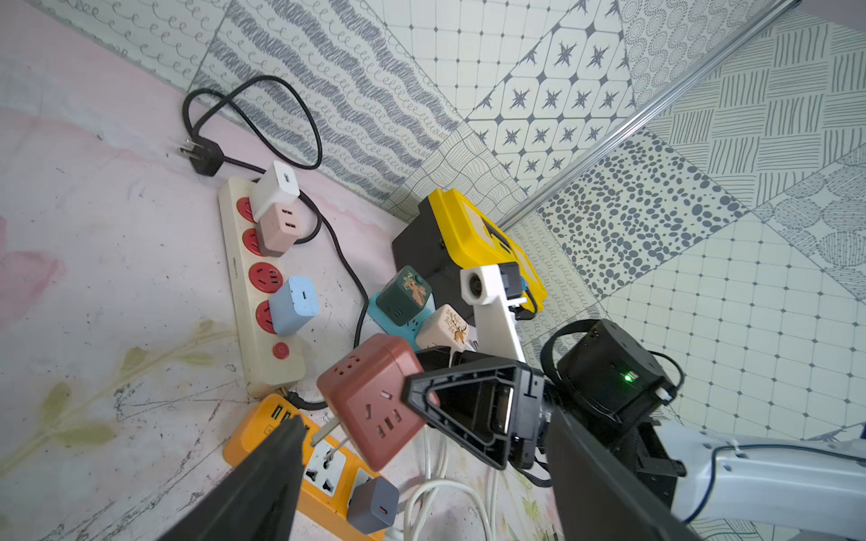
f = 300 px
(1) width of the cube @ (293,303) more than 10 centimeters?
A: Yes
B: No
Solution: B: No
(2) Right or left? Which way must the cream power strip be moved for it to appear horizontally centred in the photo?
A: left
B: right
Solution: B: right
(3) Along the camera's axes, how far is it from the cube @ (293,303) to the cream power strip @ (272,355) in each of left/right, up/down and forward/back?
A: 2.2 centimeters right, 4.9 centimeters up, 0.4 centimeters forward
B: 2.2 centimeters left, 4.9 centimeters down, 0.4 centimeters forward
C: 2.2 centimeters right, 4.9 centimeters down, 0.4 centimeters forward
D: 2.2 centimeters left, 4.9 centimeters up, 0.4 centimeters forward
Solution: B: 2.2 centimeters left, 4.9 centimeters down, 0.4 centimeters forward
